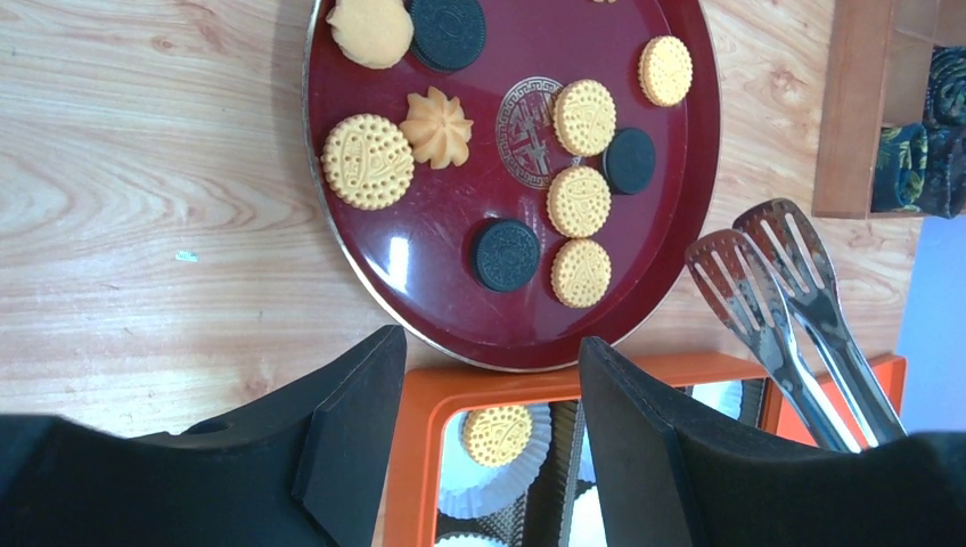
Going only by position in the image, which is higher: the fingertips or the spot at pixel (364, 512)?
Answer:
The fingertips.
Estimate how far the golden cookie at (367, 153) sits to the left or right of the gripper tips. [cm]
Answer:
6.6 centimetres to the left.
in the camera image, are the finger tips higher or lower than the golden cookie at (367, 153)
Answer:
Lower.
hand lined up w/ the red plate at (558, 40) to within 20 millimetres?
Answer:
No.
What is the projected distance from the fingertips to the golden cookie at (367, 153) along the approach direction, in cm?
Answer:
12.9 centimetres.
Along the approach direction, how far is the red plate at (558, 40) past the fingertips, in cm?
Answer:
23.9 centimetres.
